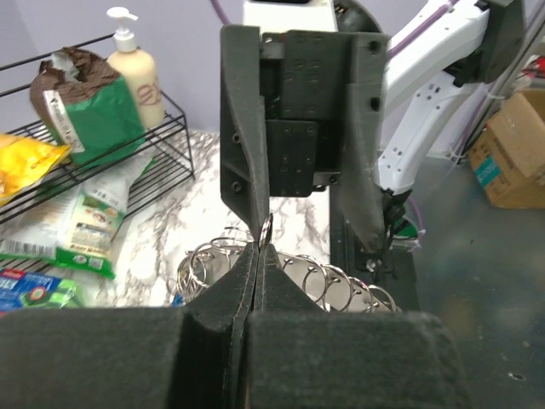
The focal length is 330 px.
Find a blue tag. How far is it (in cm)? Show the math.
Pixel: (489, 170)
Endpoints: (477, 179), (496, 163)
Size in the image = √((496 − 477)² + (179 − 163)²) = 25 px
Real size ≈ 5.7 cm
Depth = focal length × real size / size in the image = 330 × 5.7 / 25 = 75.2 cm
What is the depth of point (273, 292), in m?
0.089
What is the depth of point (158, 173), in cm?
73.4
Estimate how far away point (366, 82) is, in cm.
18.2
